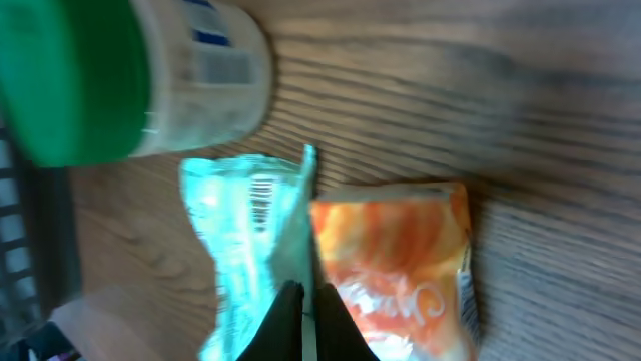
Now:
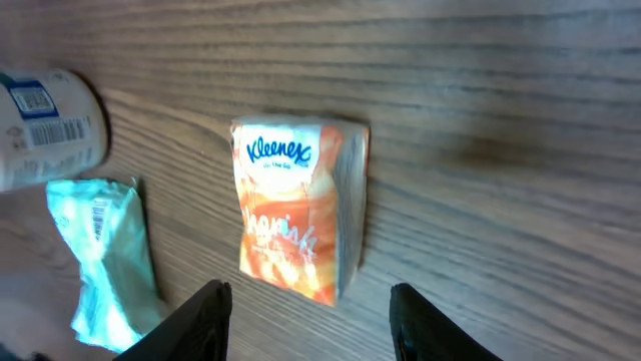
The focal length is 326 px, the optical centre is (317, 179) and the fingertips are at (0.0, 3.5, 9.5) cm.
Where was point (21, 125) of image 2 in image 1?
[191, 49]
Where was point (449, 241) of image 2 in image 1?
out of view
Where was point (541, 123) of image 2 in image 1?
out of view
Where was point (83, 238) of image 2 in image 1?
[229, 232]
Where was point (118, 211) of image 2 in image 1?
[293, 189]
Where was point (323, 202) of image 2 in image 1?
out of view
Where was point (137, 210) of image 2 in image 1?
[310, 191]
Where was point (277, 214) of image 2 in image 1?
out of view
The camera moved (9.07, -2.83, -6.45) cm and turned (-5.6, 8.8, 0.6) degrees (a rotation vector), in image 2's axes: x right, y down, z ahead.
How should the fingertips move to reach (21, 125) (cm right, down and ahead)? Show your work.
In image 1: (191, 49)
Lens distortion: small
Without the rotation = (191, 49) rotated by (5.6, -8.8, -0.6) degrees = (120, 0)
Parallax in y = 0 - 125 = -125 px
Pixels from centre = 0 - 179 = -179 px
Depth = (focal length · move down - pixels from centre · move ahead) / parallax = (326 · (-2.83) - (-179) · (-6.45)) / (-125) = (-922.58 - 1154.55) / (-125) = -2077.13 / (-125) = 16.6 cm
Right of the camera ≈ -15.3 cm
Down from the camera ≈ -2.7 cm
From the fingertips = (right, down, depth) - fingertips = (-15.3, -2.7, 16.6) - (0.0, 3.5, 9.5) = (-15.3, -6.2, 7.1) cm
If I closed now, would that point be between the fingertips? no
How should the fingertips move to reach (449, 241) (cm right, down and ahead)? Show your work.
In image 1: out of view, so can't triangulate
Depth by eye ≈ 13.2 cm
Right of the camera = (x - centre x) · depth / focal length = (449 - 317) · 13.2 / 326 = 5.3 cm
Down from the camera = (y - centre y) · depth / focal length = (241 - 179) · 13.2 / 326 = 2.5 cm
From the fingertips = (right, down, depth) - fingertips = (5.3, 2.5, 13.2) - (0.0, 3.5, 9.5) = (5.3, -1.0, 3.7) cm
If I closed now, would that point be between the fingertips? no
